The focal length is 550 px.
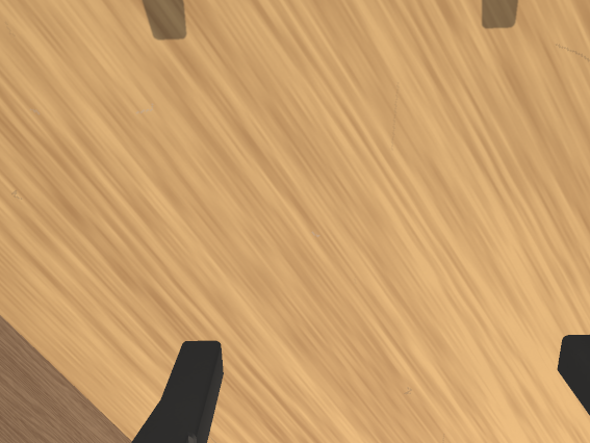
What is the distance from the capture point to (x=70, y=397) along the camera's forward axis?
1.40m

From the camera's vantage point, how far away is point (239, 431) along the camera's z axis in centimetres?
22.7

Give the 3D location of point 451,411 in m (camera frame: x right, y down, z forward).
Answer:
(0.064, 0.078, 0.223)

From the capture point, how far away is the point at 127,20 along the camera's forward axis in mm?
166

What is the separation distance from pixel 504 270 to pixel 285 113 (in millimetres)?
98

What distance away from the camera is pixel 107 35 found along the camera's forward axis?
168mm

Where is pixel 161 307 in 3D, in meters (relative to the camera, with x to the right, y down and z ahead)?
(-0.049, 0.032, 0.205)

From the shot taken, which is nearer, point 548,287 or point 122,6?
point 122,6

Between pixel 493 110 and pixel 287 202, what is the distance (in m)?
0.07

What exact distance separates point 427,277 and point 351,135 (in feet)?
0.20

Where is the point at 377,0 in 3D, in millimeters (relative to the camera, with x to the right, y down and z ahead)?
(25, -66, 163)

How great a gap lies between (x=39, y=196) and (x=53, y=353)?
0.07m

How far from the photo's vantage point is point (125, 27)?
6.57 inches

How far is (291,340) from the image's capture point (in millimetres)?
210

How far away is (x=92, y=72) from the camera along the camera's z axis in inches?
6.77

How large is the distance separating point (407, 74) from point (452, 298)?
0.09 meters

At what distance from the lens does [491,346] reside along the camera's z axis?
0.21 meters

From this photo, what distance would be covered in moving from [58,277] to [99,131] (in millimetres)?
58

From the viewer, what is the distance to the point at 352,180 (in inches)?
7.28
